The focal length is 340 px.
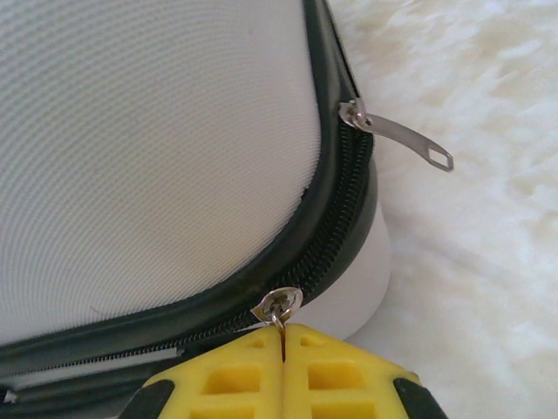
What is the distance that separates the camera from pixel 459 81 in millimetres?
251

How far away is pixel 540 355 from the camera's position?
0.14 m

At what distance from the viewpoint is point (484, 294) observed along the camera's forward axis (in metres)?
0.17

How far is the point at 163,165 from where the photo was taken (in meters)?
0.06

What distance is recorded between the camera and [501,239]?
17.7cm

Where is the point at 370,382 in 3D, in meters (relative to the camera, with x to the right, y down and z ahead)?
(0.017, 0.031, 0.063)

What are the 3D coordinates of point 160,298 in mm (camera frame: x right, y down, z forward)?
(-27, 19, 78)

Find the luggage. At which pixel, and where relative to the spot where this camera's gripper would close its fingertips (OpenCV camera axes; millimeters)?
[157, 148], offset (-22, -47, -33)

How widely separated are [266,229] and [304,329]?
2.7cm

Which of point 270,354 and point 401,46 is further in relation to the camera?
point 401,46

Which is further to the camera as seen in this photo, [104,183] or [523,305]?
[523,305]

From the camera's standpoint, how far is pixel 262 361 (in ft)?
0.23

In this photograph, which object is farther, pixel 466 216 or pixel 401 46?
pixel 401 46

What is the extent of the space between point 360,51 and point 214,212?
316 mm

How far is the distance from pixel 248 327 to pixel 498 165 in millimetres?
187

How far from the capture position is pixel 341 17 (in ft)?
1.27

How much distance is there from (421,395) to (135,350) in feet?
0.21

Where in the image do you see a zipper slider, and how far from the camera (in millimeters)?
(277,304), 84 millimeters

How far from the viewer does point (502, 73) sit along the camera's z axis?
0.24 meters
